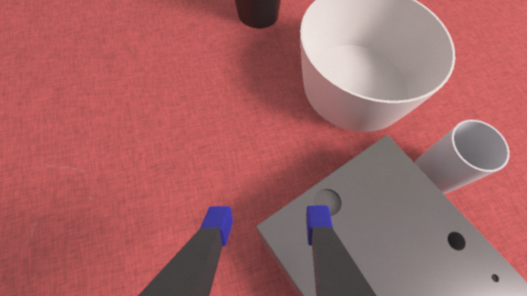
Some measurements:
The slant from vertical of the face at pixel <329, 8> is 8°.
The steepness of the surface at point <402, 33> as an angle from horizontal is 80°.
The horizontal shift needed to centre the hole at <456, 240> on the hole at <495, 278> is 3.4 cm.
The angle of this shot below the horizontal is 63°.
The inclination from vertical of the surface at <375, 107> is 7°.
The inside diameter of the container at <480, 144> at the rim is 4.4 cm.
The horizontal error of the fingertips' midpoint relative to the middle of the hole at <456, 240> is 14.0 cm.
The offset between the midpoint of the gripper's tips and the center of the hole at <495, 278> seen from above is 16.5 cm.
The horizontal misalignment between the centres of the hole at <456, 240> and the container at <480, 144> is 7.9 cm.
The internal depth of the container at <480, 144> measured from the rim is 5.9 cm.
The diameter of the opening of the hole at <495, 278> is 0.6 cm.
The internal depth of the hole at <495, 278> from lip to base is 0.3 cm.
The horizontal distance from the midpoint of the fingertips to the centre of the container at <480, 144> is 18.4 cm.
